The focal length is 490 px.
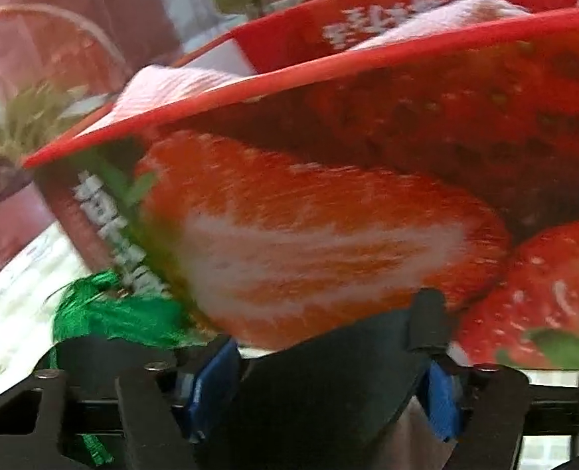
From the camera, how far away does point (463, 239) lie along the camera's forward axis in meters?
0.147

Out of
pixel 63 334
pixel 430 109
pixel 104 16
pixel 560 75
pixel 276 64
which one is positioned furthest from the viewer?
pixel 104 16

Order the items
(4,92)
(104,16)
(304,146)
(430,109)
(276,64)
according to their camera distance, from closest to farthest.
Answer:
1. (430,109)
2. (304,146)
3. (276,64)
4. (4,92)
5. (104,16)

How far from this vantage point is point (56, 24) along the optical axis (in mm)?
626

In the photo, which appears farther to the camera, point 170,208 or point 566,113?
point 170,208

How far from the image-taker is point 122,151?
200mm

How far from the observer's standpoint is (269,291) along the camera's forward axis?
210mm

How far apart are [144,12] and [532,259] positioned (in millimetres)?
752

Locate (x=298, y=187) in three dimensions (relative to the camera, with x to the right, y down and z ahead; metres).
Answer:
(0.003, -0.016, 0.166)

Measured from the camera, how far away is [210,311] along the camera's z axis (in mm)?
246

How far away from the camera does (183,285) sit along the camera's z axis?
0.794 ft

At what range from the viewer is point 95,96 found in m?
0.692

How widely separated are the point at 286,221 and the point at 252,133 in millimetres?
35

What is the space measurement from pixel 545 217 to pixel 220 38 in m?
0.346

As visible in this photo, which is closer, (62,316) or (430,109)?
(430,109)

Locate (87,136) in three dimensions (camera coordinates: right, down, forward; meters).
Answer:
(-0.092, -0.044, 0.209)

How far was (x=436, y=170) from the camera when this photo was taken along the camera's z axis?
137mm

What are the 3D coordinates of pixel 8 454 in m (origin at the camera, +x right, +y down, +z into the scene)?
(-0.040, 0.031, 0.057)

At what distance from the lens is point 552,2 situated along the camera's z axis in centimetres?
26.6

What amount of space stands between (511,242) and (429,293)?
3.2cm

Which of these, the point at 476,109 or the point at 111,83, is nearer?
the point at 476,109

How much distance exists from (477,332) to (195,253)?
0.405 feet

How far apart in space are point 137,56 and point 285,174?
26.22 inches
